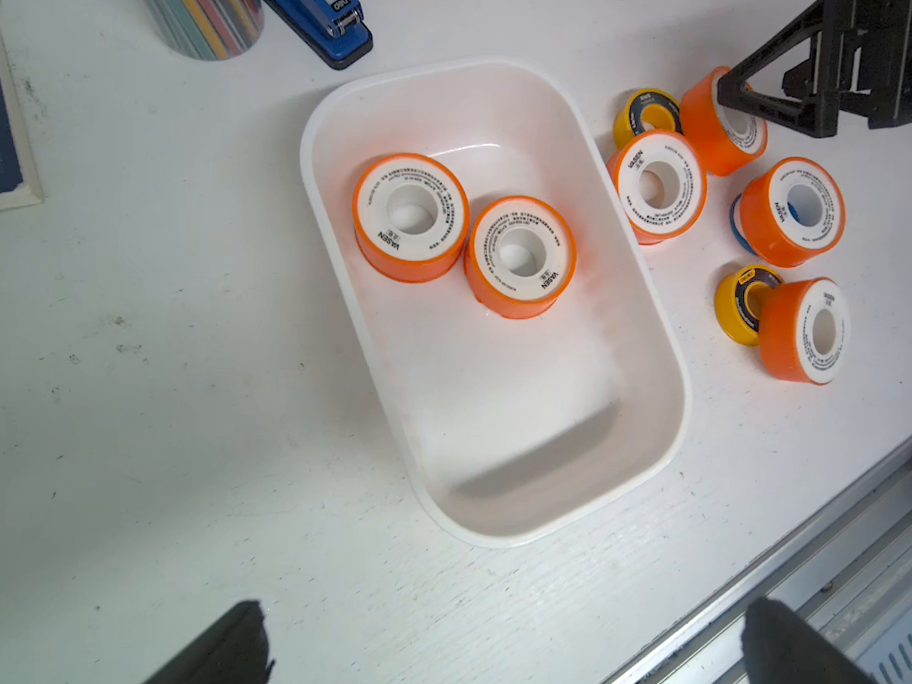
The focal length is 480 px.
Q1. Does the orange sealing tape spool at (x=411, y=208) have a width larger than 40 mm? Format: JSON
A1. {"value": true}

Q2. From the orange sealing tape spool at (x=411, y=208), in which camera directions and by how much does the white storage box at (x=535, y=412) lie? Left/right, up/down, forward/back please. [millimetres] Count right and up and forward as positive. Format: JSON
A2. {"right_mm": 78, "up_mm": -121, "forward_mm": 11}

